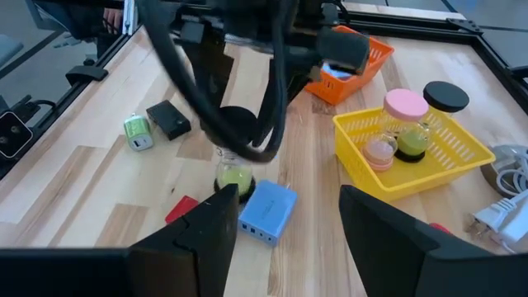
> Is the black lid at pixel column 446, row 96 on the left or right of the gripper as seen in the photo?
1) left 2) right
2
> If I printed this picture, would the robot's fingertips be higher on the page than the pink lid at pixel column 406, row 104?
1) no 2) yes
1
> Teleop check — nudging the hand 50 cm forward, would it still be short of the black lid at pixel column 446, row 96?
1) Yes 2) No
2
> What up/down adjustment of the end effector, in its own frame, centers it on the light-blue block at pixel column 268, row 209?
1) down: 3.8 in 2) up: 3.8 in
1
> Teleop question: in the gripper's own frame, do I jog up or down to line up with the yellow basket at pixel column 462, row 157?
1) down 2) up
1
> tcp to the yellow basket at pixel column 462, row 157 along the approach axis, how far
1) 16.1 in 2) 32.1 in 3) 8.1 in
3
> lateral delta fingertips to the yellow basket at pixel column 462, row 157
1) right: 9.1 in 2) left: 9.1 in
1
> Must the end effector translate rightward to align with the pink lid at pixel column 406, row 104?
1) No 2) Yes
2
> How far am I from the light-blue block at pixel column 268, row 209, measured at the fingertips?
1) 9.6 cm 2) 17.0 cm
2
